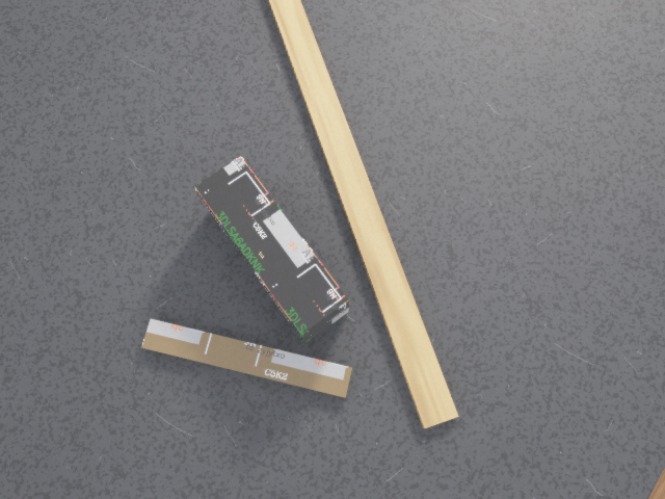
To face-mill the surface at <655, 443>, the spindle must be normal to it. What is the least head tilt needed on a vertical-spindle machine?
approximately 0 deg

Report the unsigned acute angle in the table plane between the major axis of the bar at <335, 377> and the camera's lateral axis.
approximately 13 deg

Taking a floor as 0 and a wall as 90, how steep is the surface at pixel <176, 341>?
approximately 0 deg

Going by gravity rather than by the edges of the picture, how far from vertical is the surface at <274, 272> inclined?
approximately 90 deg

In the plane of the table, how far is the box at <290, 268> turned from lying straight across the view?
approximately 54 deg

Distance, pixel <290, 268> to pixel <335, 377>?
approximately 7 cm

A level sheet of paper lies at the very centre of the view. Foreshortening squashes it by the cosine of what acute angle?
approximately 15 deg

